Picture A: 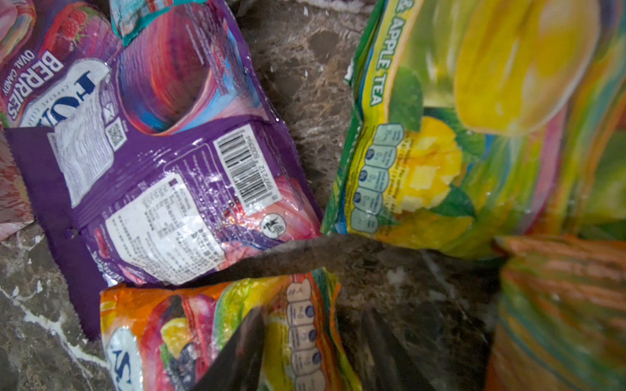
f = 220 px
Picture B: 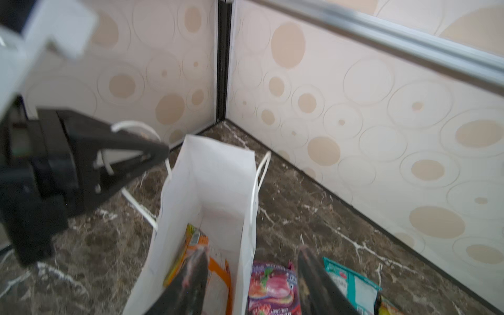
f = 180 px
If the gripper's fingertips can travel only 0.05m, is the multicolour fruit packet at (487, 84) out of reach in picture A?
Yes.
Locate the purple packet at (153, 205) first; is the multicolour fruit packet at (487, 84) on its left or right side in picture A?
right
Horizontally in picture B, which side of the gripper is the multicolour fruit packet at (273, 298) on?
right
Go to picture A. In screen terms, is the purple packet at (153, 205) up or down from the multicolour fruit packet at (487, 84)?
down
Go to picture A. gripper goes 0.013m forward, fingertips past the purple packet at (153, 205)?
No.
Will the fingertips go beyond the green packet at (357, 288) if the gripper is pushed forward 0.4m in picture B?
Yes.
